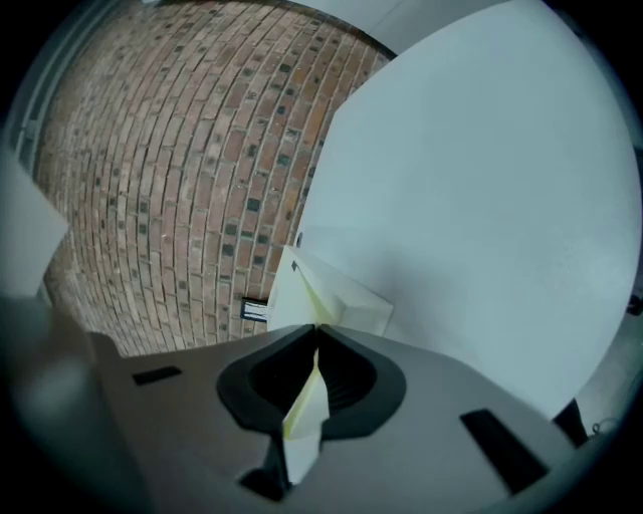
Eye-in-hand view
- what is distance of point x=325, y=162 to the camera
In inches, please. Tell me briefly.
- Approximately 16.7 inches.
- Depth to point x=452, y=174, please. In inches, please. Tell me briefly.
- 3.9 inches or so.
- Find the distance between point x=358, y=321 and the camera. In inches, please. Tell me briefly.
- Roughly 5.1 inches.
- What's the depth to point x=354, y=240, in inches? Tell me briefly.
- Estimated at 8.8 inches.
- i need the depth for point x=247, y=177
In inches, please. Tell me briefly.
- 17.8 inches, roughly.
